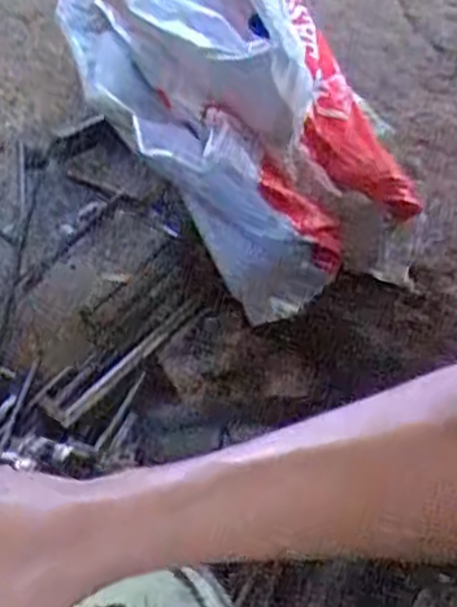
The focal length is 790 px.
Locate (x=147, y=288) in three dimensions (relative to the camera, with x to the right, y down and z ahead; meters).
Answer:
(-0.080, -0.014, 0.786)

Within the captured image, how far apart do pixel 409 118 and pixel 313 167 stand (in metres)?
0.395

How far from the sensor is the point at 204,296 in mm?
765

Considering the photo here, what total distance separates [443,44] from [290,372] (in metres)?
0.761

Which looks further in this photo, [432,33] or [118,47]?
[432,33]

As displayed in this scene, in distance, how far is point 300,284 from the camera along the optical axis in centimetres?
75.4

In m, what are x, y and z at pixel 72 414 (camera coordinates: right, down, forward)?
(-0.127, 0.090, 0.640)

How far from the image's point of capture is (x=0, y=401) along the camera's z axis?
0.682 m

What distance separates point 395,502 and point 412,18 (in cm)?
109.1

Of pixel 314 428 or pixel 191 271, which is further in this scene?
pixel 191 271

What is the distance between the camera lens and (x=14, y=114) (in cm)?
108.0

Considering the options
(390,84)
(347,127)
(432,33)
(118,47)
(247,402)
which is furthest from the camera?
(432,33)

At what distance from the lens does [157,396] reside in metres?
0.660

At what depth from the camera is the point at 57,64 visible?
45.95 inches

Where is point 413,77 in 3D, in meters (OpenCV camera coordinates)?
(0.260, -0.316, 1.152)

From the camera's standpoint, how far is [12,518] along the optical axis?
1.032 ft

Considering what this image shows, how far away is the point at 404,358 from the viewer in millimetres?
768

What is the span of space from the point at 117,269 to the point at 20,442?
25.1cm

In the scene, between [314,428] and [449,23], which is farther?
[449,23]

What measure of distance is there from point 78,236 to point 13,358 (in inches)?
7.06

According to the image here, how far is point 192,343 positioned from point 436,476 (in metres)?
0.456

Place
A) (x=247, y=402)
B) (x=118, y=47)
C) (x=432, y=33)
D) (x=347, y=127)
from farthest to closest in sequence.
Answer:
(x=432, y=33), (x=118, y=47), (x=347, y=127), (x=247, y=402)

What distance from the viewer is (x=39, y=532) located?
12.32 inches
